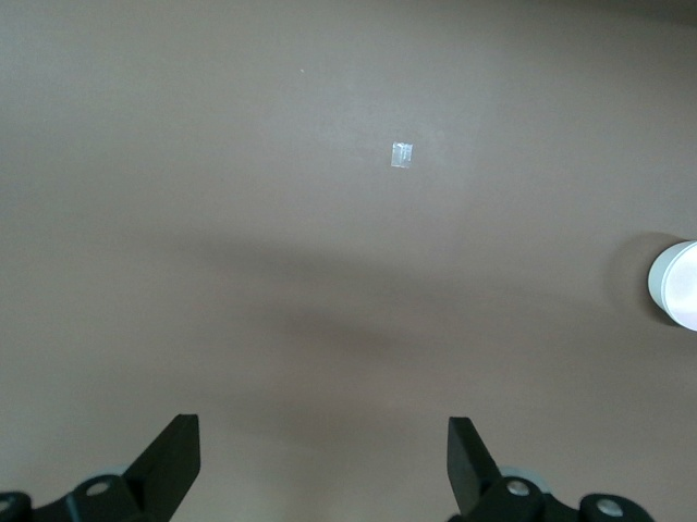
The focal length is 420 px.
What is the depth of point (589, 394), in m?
0.599
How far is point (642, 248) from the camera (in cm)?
55.6
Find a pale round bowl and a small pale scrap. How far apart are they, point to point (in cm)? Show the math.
Pale round bowl: at (677, 286), depth: about 52.3 cm
Small pale scrap: at (401, 156), depth: about 54.0 cm
Difference across the image: about 38.2 cm
Depth difference = 54.0 - 52.3 = 1.7 cm
Distance = sqrt(difference across the image^2 + depth difference^2) = sqrt(38.2^2 + 1.7^2) = 38.2 cm
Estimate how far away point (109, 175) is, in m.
0.554
